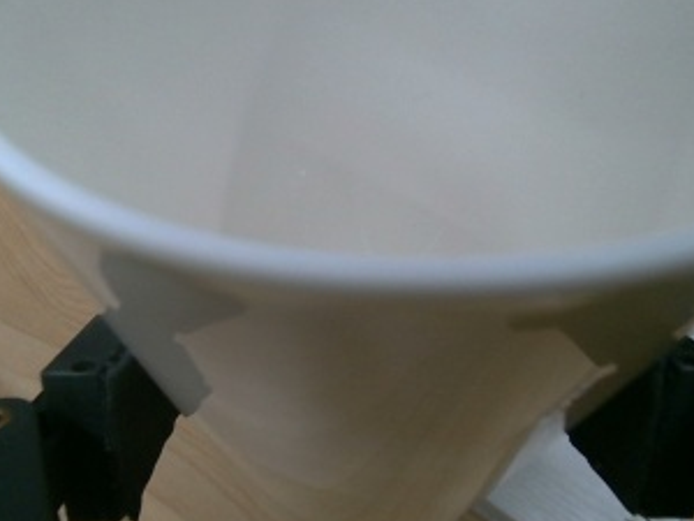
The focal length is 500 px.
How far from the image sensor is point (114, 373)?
66mm

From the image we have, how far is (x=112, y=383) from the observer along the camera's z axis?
6.5cm

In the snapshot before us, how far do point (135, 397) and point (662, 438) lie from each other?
7.4cm

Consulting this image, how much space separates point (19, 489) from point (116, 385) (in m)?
0.017

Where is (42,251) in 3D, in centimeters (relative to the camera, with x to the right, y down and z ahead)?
(-15.1, -0.5, 23.9)

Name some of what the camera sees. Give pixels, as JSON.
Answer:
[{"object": "paper cup", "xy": [380, 218]}]

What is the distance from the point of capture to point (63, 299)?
224 millimetres

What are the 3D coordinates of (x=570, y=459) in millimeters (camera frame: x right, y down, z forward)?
(79, 71, 184)

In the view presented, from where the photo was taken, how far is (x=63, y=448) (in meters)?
0.066

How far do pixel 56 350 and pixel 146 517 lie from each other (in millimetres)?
84

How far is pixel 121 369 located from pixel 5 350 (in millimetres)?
181

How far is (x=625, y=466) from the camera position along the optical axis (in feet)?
0.250

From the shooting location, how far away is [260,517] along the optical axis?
0.176 m

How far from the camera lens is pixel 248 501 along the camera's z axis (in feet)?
0.587

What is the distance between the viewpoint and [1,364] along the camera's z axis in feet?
0.659
